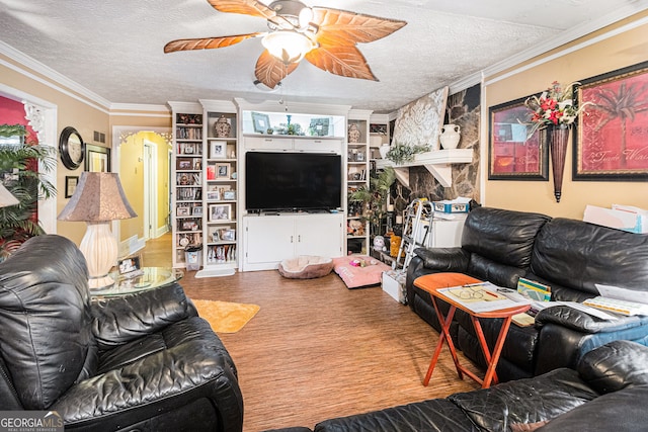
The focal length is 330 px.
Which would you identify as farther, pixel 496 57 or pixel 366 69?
pixel 496 57

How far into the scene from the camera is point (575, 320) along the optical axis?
1.75m

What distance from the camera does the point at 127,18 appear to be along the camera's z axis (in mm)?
2498

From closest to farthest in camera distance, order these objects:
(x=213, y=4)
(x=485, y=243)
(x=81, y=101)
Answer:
1. (x=213, y=4)
2. (x=485, y=243)
3. (x=81, y=101)

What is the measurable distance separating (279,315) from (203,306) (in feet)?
2.97

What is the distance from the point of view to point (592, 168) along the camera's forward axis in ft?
8.55

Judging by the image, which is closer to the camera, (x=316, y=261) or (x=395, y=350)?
(x=395, y=350)

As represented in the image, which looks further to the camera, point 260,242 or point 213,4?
point 260,242

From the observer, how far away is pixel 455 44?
9.66 ft

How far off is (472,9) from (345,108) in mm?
3102

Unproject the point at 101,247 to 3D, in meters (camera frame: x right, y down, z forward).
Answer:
(-1.54, 0.22, 2.31)

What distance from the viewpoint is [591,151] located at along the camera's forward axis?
2.61 metres

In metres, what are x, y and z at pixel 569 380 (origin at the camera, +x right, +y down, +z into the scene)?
(1.02, 0.68, 1.38)

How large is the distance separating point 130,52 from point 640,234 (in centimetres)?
429

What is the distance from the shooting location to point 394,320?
10.8ft

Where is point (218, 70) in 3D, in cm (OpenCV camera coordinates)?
(-116, -160, 366)

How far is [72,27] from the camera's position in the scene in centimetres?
265

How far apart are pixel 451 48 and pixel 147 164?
7054mm

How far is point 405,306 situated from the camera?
364cm

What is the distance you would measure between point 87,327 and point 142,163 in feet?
21.9

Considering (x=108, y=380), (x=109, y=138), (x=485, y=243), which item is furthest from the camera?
(x=109, y=138)

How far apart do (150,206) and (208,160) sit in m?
3.66

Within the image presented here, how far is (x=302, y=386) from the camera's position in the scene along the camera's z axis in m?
2.24
